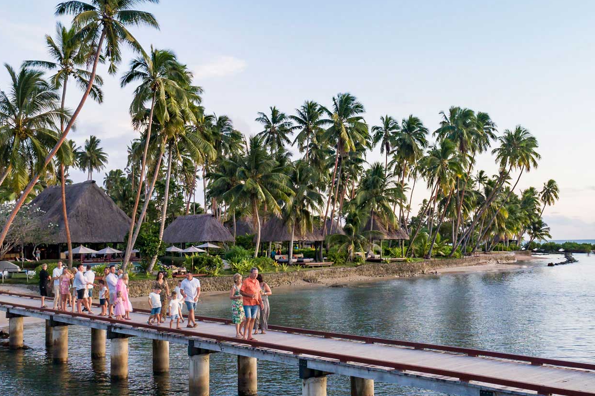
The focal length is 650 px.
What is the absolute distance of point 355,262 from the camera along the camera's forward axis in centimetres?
7020

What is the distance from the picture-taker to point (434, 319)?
116 feet

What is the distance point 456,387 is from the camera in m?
12.2

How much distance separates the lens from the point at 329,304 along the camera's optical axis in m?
41.9

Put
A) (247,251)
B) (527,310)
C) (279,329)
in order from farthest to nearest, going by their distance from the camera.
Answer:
(247,251), (527,310), (279,329)

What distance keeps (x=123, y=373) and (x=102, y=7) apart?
2449cm

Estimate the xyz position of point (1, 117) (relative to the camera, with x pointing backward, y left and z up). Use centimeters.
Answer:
(-3635, 1730, 473)

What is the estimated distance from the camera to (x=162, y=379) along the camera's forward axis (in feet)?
65.8

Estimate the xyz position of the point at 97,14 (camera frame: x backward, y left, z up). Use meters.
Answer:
(-36.82, 11.69, 10.76)

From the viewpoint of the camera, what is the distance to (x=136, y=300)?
41.3 meters

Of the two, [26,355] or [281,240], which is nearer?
[26,355]

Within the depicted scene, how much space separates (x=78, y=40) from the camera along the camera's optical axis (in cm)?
3797

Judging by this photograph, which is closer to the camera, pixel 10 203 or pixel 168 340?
pixel 168 340

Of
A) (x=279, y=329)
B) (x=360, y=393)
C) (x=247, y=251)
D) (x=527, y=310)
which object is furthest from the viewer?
(x=247, y=251)

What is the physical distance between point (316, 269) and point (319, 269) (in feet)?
1.06

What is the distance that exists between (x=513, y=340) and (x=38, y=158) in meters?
27.4

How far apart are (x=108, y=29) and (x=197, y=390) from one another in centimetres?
2658

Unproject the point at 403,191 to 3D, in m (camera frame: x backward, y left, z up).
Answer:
(-77.77, -12.45, 0.85)

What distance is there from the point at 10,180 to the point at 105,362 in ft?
90.3

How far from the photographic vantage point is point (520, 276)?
244 ft

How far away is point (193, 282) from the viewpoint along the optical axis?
1919 cm

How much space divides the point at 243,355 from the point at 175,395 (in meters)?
3.21

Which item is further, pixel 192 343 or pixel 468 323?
pixel 468 323
